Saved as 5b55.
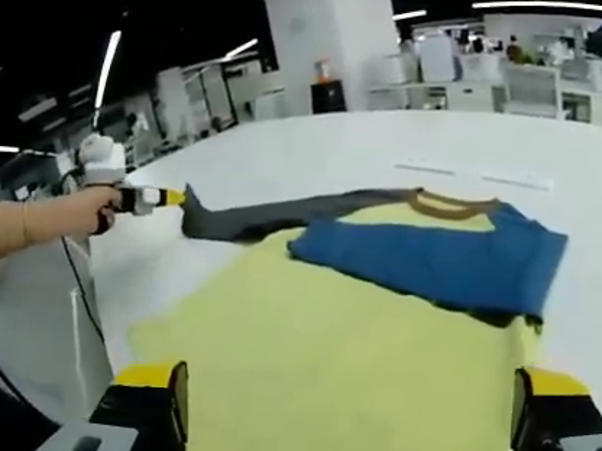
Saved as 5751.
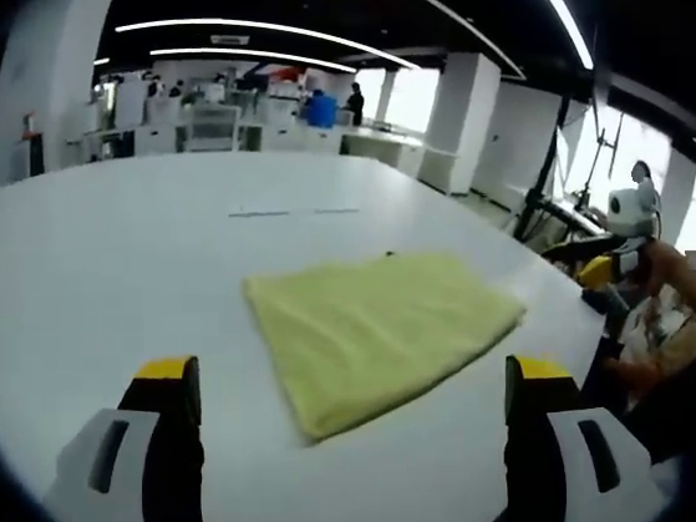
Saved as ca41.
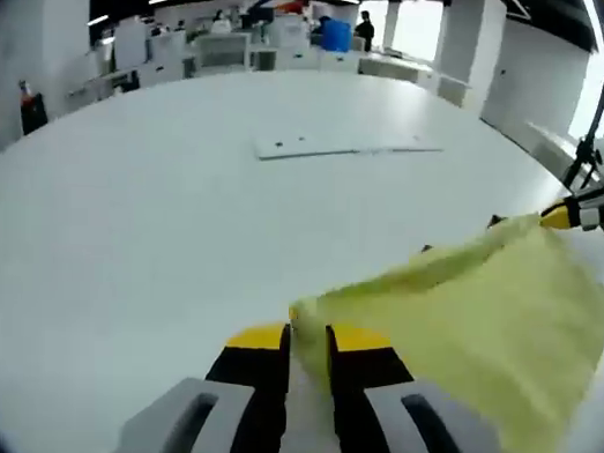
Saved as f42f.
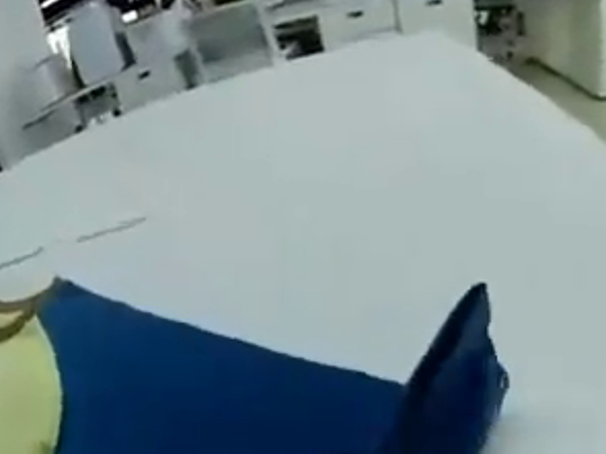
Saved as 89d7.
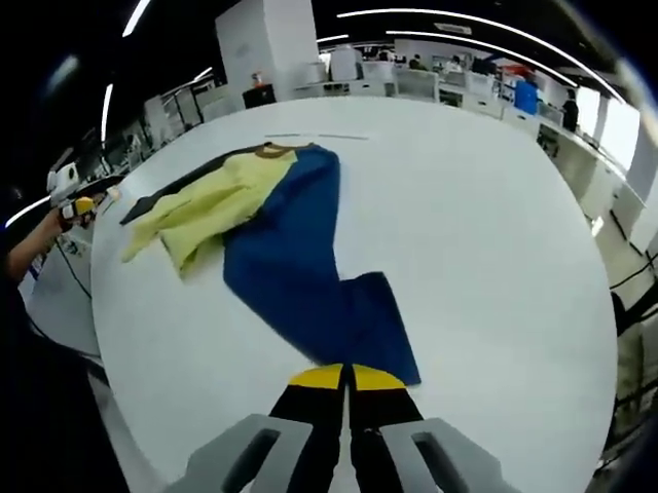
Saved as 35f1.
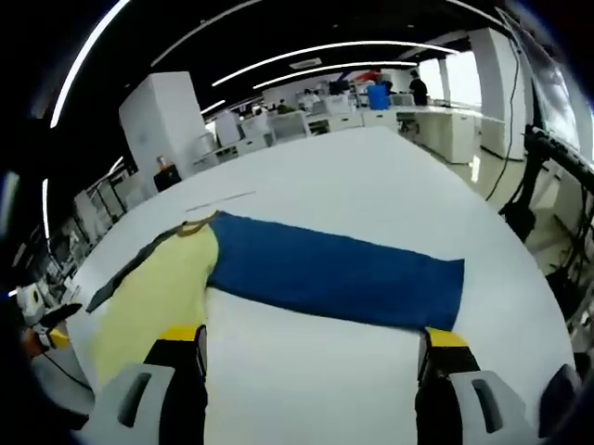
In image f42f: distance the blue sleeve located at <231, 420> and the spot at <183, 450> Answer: 3.1 centimeters.
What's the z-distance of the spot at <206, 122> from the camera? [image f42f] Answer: 70.8 centimeters.
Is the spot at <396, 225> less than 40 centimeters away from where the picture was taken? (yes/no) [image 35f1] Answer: Yes.
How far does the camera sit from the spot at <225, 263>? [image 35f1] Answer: 25.8 centimeters.
